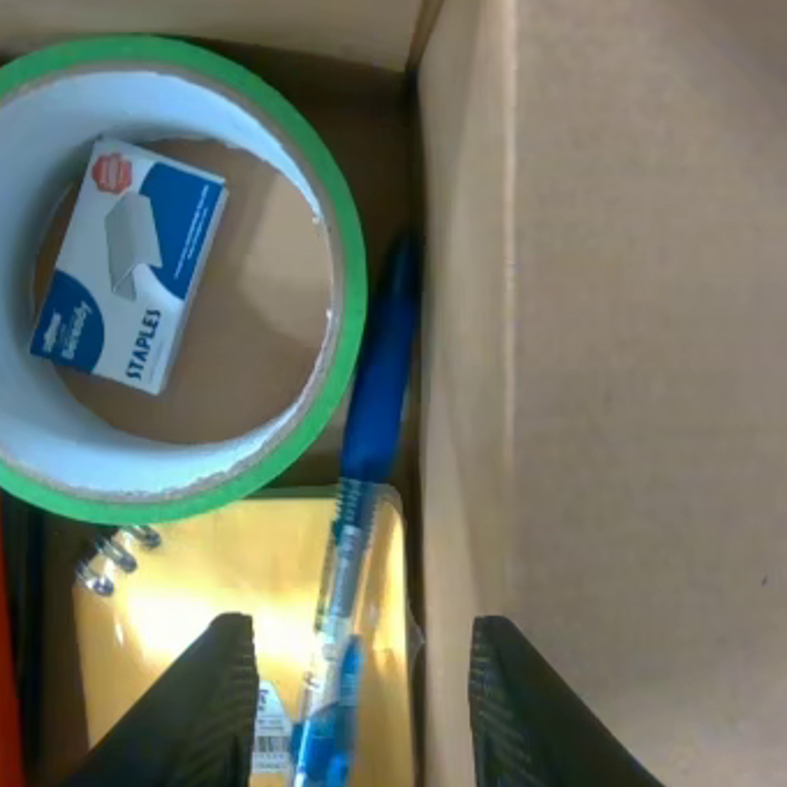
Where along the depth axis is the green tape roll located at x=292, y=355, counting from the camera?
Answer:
I'd estimate 18.9 cm.
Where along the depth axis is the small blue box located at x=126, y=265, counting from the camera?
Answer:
I'd estimate 17.1 cm.
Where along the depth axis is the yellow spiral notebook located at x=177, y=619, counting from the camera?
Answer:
I'd estimate 17.6 cm.
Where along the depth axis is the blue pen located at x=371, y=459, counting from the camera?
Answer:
I'd estimate 17.0 cm.
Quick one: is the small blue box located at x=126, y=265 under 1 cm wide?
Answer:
No
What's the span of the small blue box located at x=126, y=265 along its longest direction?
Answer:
Around 5.1 cm, longest side.
